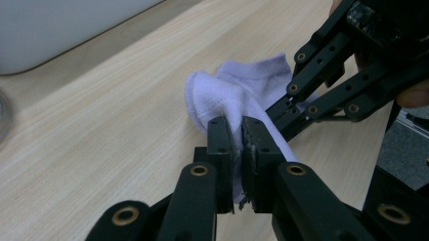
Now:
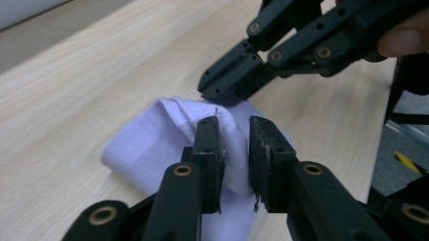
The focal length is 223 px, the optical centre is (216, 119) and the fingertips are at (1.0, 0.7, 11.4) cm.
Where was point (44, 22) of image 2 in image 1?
[126, 27]
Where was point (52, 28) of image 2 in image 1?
[132, 31]
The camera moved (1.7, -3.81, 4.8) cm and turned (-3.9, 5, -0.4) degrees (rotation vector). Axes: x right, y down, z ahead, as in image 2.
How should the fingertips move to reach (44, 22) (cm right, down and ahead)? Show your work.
Same point in image 1: (126, 27)
Lens distortion: small
With the camera's turn undone = (126, 27) rotated by (3.9, -5, 0.4) degrees = (100, 4)
Parallax in x = 100 - 44 = 56 px
Pixels from centre = 100 - 216 = -116 px
Depth = (focal length * move right - pixels from centre * move ahead) / parallax = (223 * 1.7 - (-116) * 4.8) / 56 = (379.1 - (-556.8)) / 56 = 935.9 / 56 = 16.7 cm
Right of the camera ≈ -13.0 cm
Down from the camera ≈ -7.4 cm
Offset = (right, down, depth) - fingertips = (-13.0, -7.4, 16.7) - (1.0, 0.7, 11.4) = (-14.0, -8.1, 5.3) cm
Between the fingers? no
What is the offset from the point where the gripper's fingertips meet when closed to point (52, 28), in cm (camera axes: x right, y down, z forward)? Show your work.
Same point in image 1: (132, 31)
Lens distortion: small
With the camera's turn undone = (132, 31) rotated by (3.9, -5, 0.4) degrees = (107, 8)
Parallax in x = 107 - 52 = 55 px
Pixels from centre = 107 - 216 = -109 px
Depth = (focal length * move right - pixels from centre * move ahead) / parallax = (223 * 1.7 - (-109) * 4.8) / 55 = (379.1 - (-523.2)) / 55 = 902.3 / 55 = 16.4 cm
Right of the camera ≈ -12.2 cm
Down from the camera ≈ -6.8 cm
Offset = (right, down, depth) - fingertips = (-12.2, -6.8, 16.4) - (1.0, 0.7, 11.4) = (-13.2, -7.5, 5.0) cm
Between the fingers? no
